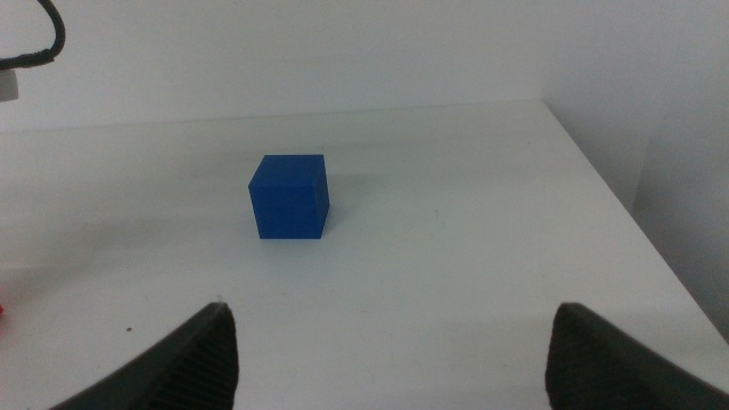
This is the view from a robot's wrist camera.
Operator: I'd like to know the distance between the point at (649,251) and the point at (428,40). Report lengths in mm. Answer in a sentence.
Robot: The point at (428,40) lies at a distance from the point at (649,251) of about 328 millimetres.
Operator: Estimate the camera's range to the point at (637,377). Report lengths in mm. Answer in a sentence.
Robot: In this image, the depth of the point at (637,377) is roughly 84 millimetres.
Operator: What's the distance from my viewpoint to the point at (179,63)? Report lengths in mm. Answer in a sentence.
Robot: The estimated depth of the point at (179,63) from the camera is 592 millimetres.
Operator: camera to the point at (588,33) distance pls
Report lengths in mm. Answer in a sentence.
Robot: Looking through the camera, the point at (588,33) is about 580 millimetres away.
